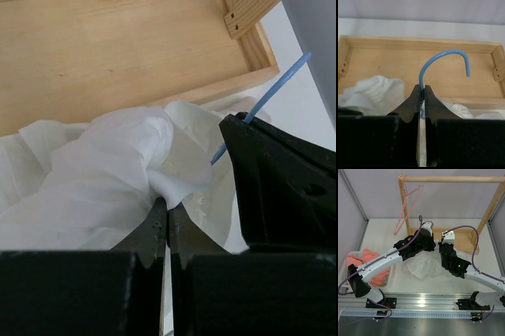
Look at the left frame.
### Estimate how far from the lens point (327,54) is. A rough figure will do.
0.60 m

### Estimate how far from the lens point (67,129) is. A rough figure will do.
0.35 m

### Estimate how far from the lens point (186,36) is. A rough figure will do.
0.48 m

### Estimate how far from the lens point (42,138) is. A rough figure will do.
0.33 m

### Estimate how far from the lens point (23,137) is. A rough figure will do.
0.33 m

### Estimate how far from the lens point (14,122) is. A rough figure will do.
0.36 m

